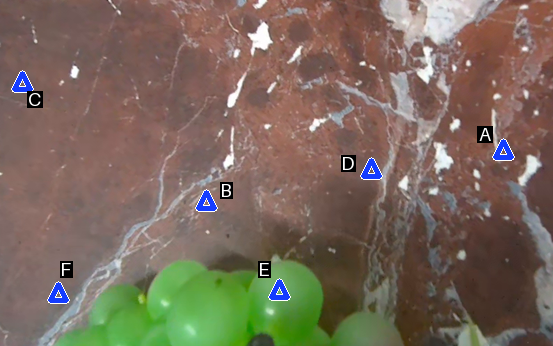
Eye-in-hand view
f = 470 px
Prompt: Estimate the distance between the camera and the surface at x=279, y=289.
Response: 118 millimetres.

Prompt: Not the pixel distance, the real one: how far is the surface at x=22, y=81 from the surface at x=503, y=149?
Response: 200 millimetres.

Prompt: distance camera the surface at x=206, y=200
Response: 184 millimetres.

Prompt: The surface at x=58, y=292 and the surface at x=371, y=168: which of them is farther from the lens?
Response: The surface at x=58, y=292.

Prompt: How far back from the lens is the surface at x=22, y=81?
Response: 218 millimetres.

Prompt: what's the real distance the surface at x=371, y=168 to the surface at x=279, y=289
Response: 63 millimetres.

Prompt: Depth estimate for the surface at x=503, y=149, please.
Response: 151 millimetres.

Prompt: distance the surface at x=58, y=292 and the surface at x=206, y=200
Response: 65 millimetres.

